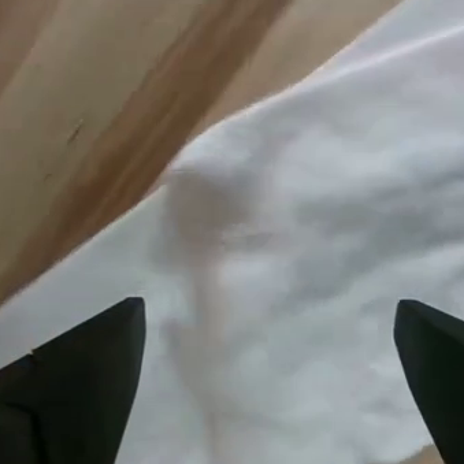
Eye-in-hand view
Input: Move the end effector until it points at the white cloth at pixel (441, 178) — how far in each direction, sideways and vertical? A rough figure will do. Answer in a sentence.
Output: Depth aside, aligning with the white cloth at pixel (441, 178) needs a move of 5 centimeters right and 3 centimeters up.
Input: would 6.1 centimeters of forward travel leave the gripper short of the white cloth at pixel (441, 178)
Output: no
